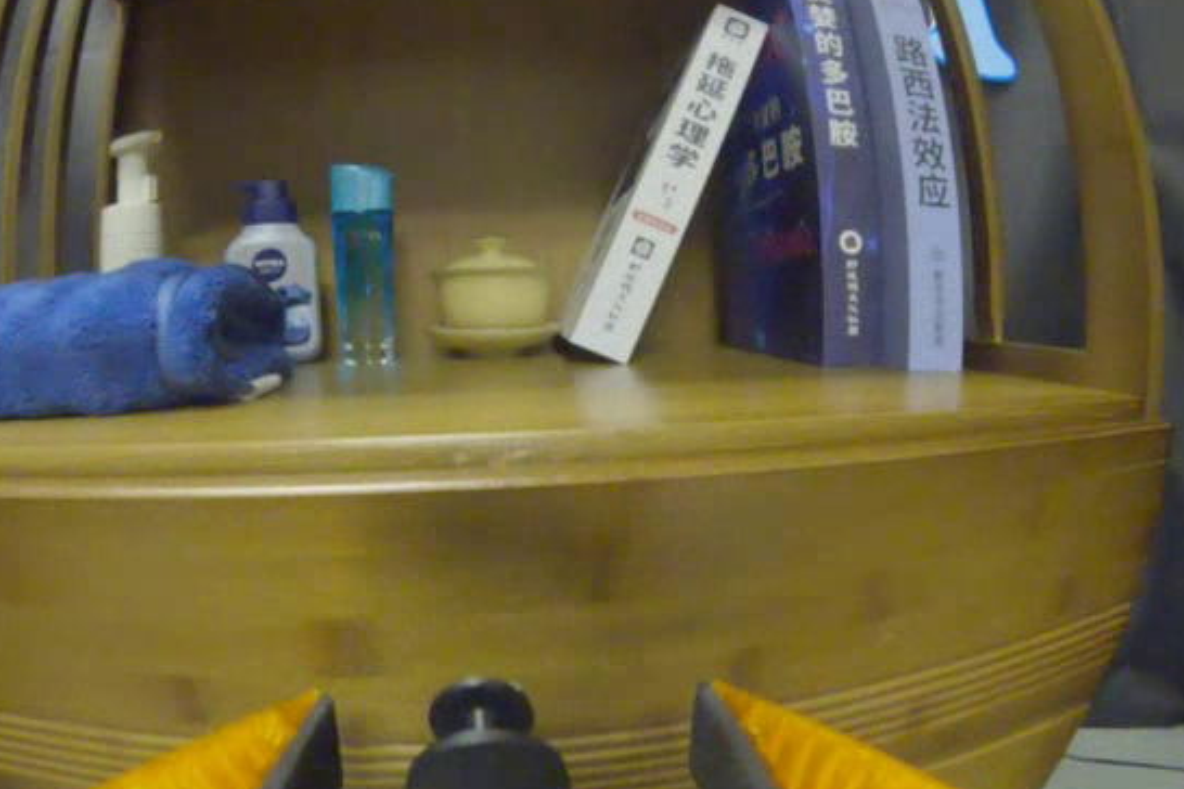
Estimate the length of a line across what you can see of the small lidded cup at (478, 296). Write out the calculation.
Physical size ≈ 6.8 cm
Endpoints: (439, 296), (551, 296)
Size in the image = 551 - 439 = 112 px
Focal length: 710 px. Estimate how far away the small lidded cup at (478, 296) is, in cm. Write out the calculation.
Distance from the camera = focal length × physical size / size in the image = 710 × 6.8 / 112 = 43.1 cm
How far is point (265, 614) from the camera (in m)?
0.165
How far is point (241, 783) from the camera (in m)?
0.104
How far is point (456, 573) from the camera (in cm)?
16.9
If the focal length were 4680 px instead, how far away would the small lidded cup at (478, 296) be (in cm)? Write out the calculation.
Distance from the camera = focal length × physical size / size in the image = 4680 × 6.8 / 112 = 284.1 cm
